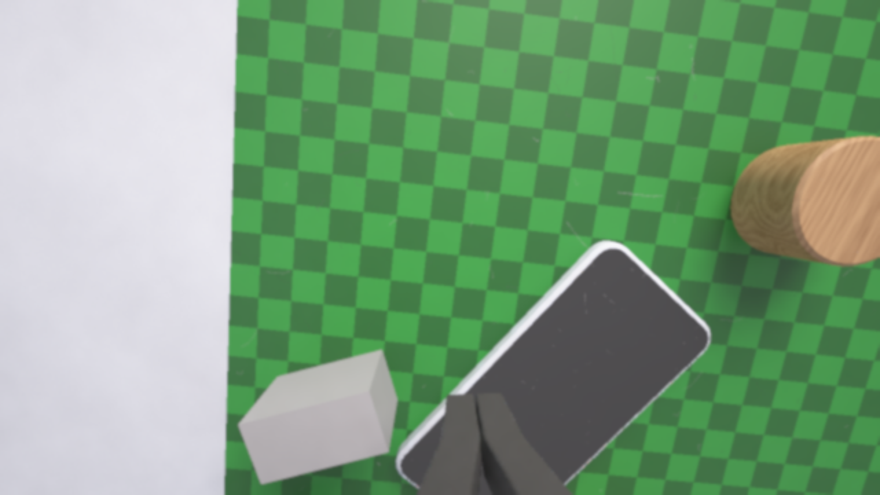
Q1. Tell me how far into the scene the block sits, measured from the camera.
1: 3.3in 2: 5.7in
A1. 2

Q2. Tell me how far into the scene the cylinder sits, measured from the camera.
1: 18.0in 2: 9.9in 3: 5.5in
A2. 3

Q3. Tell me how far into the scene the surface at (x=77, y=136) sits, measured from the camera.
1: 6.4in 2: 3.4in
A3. 1

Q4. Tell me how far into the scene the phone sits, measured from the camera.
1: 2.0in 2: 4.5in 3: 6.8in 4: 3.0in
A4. 3

